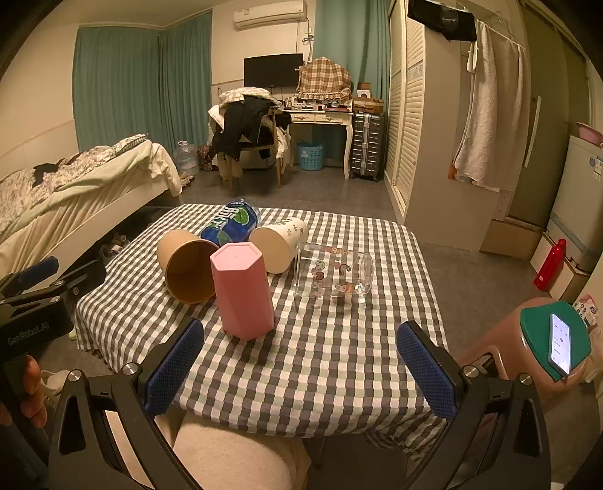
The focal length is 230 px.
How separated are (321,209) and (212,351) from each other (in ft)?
5.16

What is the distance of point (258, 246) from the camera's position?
332mm

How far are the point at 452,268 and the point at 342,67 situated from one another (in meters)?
2.30

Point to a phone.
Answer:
(559, 343)

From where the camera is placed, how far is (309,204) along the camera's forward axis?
1801 millimetres

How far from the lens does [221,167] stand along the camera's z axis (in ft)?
6.57

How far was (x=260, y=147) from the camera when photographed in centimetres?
183.4

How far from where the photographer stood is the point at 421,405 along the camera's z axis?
0.17 metres

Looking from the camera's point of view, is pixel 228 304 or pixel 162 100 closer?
pixel 228 304

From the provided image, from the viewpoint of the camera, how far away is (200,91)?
8.067 feet

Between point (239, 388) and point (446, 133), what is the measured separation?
1.33 meters

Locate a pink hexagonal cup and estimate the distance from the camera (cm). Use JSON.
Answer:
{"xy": [241, 292], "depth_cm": 21.4}

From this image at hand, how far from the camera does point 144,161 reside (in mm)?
1153

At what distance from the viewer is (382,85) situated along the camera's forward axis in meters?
1.96

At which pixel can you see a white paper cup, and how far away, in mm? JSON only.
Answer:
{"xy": [277, 243], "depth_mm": 315}

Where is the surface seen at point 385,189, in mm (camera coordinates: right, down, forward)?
(820, -621, 2107)

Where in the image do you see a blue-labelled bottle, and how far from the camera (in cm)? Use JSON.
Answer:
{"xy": [231, 224], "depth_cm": 34.0}

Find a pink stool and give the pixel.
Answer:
(528, 339)

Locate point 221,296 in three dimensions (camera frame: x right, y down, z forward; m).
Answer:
(-0.080, 0.043, 0.221)

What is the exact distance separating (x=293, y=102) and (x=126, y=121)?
2289mm

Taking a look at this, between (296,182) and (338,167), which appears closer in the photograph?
(296,182)

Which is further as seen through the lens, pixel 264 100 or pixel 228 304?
pixel 264 100

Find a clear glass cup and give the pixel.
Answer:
[334, 273]
